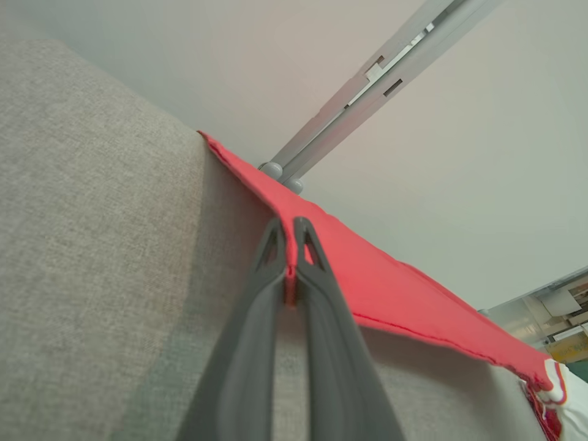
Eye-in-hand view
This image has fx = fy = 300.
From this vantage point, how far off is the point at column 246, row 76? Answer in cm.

46.1 centimetres

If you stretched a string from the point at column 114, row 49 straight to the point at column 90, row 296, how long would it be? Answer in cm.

45.0 centimetres

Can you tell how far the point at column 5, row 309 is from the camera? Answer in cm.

9.0 centimetres

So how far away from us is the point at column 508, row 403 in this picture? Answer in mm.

342 millimetres

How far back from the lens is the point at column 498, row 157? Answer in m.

0.622 metres

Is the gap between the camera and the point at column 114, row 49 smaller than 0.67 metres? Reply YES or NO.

YES

